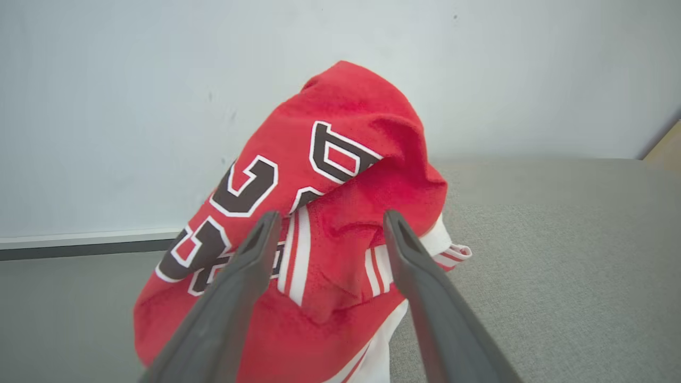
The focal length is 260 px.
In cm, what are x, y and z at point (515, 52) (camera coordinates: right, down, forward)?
(31.5, -29.1, 44.6)

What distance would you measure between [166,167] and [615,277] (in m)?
0.69

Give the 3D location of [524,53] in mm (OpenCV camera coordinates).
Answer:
(335, -292, 448)

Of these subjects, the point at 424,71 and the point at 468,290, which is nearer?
the point at 468,290

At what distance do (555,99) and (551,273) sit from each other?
47.1 cm

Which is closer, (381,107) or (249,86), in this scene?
(381,107)

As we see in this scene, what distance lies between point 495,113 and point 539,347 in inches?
19.32

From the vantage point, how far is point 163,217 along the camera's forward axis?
570mm

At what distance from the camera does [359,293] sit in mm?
132

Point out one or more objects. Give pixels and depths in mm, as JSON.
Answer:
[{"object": "wall", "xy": [159, 80], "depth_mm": 393}]

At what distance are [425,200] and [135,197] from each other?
0.62 meters

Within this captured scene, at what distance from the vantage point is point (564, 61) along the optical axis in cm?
46.2

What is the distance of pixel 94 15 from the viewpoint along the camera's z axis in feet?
1.05

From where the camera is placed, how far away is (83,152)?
1.454 feet

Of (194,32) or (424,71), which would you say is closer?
(194,32)

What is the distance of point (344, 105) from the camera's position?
0.14 meters

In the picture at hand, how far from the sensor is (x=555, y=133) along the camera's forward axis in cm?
56.6

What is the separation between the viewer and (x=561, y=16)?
16.11 inches
